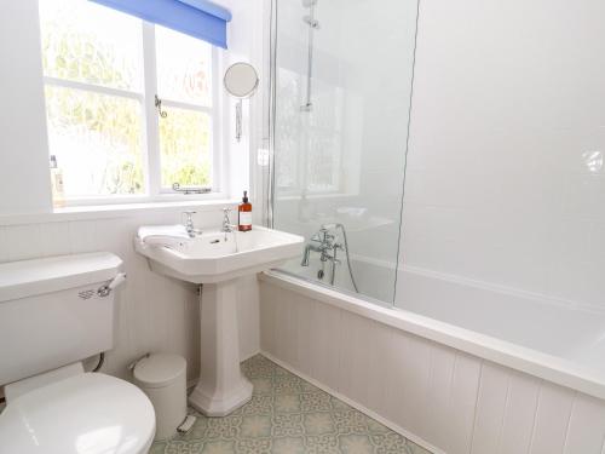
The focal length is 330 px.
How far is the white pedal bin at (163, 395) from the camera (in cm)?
142.2
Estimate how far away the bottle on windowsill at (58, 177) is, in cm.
135.8
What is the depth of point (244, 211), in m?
1.772
